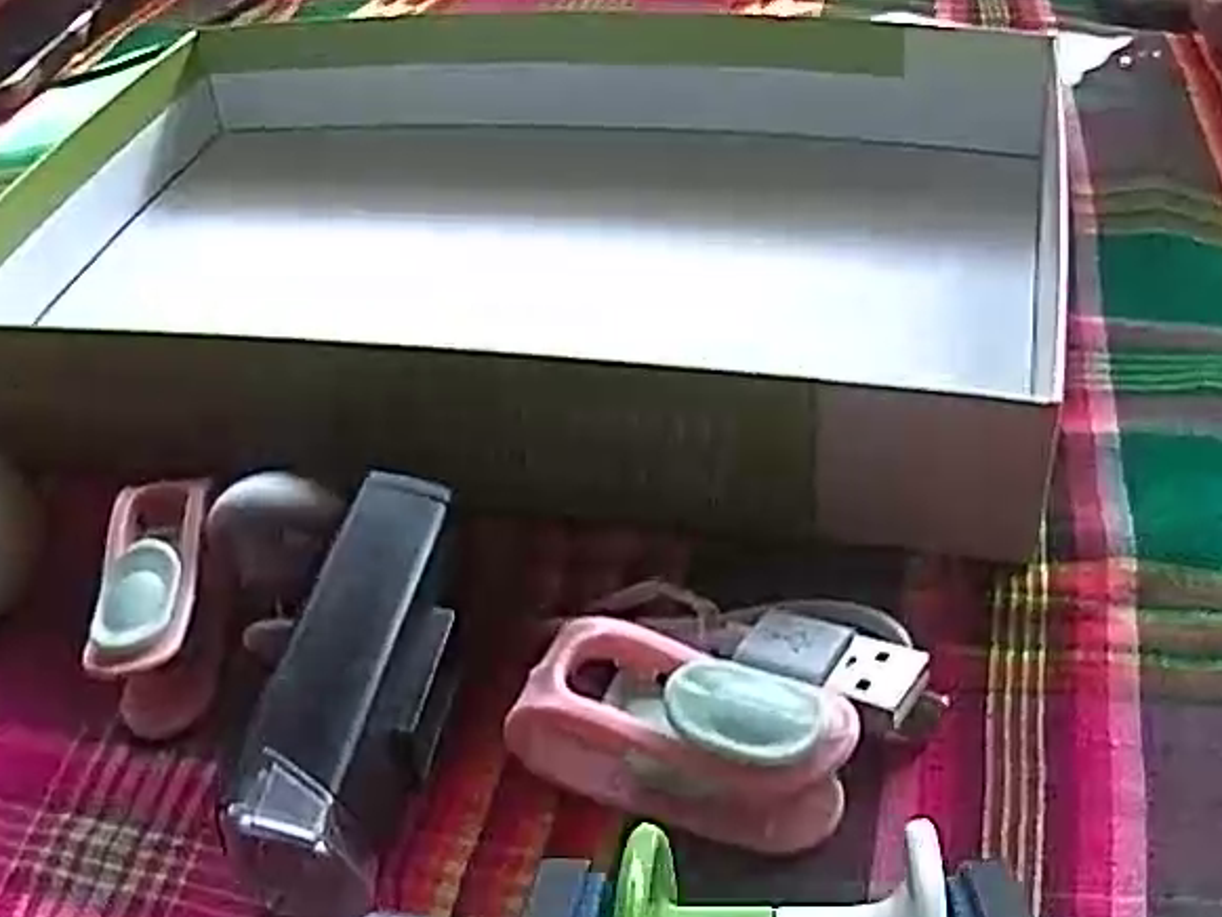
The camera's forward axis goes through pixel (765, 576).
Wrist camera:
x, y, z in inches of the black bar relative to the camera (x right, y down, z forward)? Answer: (-2.2, 0.5, 6.8)
